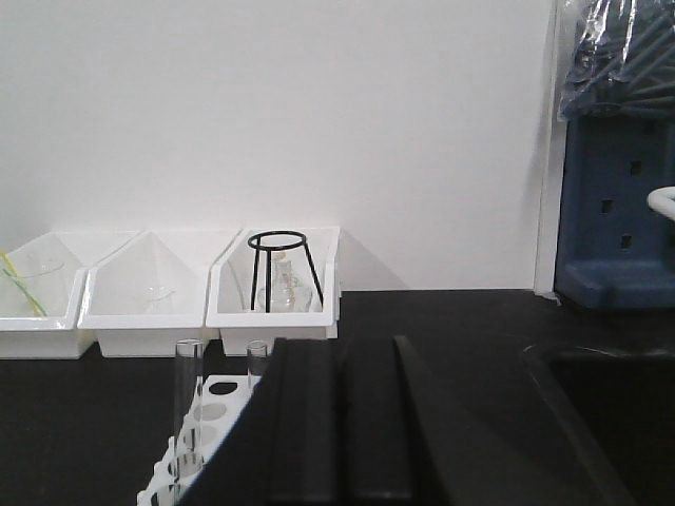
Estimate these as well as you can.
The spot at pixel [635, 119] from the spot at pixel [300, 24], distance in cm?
I get 48.9cm.

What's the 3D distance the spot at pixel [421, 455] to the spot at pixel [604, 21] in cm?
The distance is about 74.9cm.

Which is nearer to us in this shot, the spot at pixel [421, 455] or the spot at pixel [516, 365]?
Looks like the spot at pixel [421, 455].

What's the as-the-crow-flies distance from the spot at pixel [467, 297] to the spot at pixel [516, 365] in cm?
It comes to 20.1cm.

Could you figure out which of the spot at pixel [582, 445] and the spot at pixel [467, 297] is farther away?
The spot at pixel [467, 297], it's more distant.

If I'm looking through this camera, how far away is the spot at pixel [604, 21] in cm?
About 67.3cm from the camera.

